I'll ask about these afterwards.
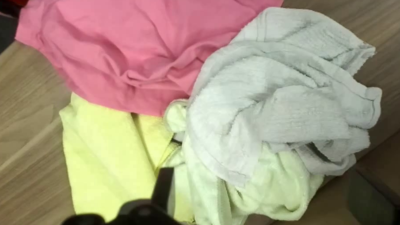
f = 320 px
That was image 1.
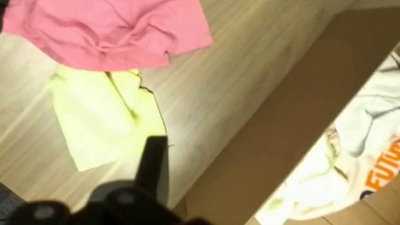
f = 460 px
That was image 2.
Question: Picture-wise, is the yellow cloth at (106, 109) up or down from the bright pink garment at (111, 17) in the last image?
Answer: down

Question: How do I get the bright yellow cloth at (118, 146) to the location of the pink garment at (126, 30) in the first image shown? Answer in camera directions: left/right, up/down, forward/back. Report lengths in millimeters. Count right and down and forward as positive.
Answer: (+13, -130, -15)

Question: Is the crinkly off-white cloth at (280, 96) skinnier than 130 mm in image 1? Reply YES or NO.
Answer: NO

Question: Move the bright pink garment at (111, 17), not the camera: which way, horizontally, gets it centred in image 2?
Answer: right

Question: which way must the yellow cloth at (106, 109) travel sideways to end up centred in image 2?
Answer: right

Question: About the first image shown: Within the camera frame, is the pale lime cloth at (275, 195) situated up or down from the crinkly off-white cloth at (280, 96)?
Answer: down

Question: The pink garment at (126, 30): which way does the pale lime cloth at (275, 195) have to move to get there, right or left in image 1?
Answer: left

